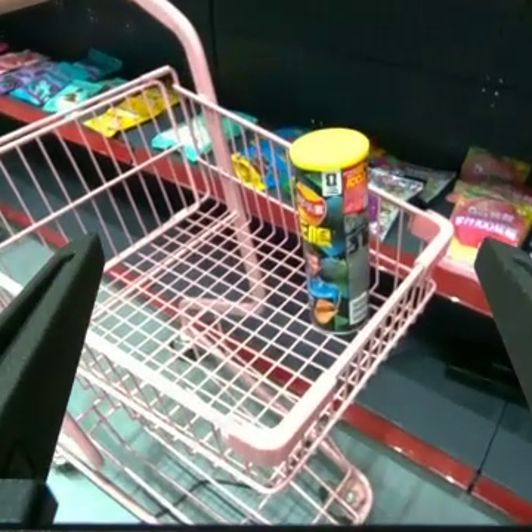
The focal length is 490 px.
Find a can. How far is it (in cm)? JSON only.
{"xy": [331, 149], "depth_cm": 41.3}
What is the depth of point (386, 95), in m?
0.930
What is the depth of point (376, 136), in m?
0.991
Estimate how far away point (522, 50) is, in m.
0.758
